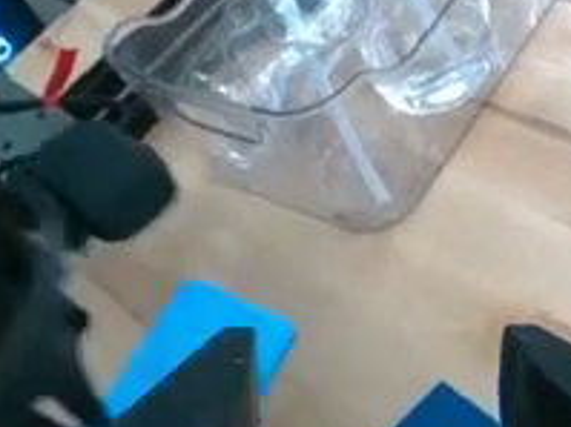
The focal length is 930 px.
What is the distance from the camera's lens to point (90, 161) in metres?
0.38

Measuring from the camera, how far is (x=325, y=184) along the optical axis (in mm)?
477

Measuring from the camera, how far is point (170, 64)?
0.51 metres

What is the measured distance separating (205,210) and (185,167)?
44mm

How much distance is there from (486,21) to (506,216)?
109 millimetres

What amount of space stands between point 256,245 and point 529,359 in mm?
424

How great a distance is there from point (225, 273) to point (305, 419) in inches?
4.30

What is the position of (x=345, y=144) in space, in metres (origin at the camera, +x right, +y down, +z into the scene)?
(0.030, -0.033, 0.453)

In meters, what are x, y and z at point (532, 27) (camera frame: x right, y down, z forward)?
(0.142, -0.107, 0.531)

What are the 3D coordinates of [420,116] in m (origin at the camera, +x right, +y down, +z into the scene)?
(0.069, -0.050, 0.476)

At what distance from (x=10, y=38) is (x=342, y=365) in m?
1.93

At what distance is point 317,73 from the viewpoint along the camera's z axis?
430 millimetres

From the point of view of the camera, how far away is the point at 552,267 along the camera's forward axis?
0.43 meters

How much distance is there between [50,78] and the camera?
69.8cm

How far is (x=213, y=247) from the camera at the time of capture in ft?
1.74

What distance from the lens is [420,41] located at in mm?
446

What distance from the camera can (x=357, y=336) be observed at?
0.46m
